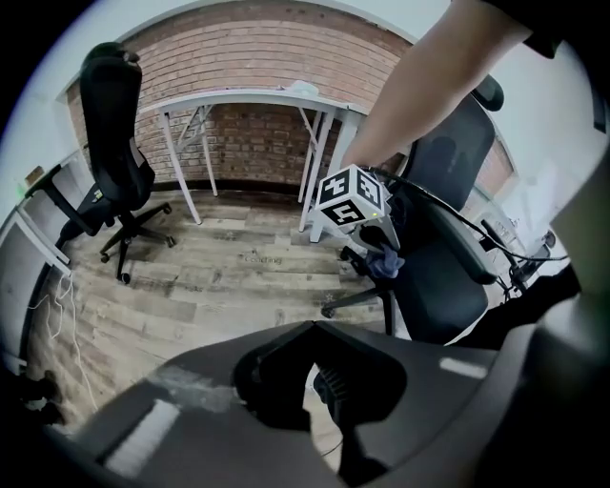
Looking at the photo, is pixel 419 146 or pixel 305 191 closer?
pixel 419 146

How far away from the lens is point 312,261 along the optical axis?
84.8 centimetres

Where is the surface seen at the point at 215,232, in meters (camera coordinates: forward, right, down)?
(0.826, -0.606, -0.118)

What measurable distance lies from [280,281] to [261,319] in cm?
21.3

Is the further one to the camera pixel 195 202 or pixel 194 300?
pixel 195 202

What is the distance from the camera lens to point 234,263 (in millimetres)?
733

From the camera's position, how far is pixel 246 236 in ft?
2.809

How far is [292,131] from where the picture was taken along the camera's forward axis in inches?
32.26

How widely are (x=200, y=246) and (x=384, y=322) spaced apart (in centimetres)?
117.0

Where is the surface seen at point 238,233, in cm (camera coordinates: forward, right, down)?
(85.6, -45.3, -10.4)

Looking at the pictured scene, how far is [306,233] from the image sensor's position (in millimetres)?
978

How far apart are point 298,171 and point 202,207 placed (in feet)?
2.651

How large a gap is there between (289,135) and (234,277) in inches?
38.85

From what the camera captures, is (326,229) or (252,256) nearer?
(252,256)

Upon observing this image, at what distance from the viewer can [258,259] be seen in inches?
30.76

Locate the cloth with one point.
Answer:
[386,262]

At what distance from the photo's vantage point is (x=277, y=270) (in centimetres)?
76.7

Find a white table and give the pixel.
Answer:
(258,100)

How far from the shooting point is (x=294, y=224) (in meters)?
1.004
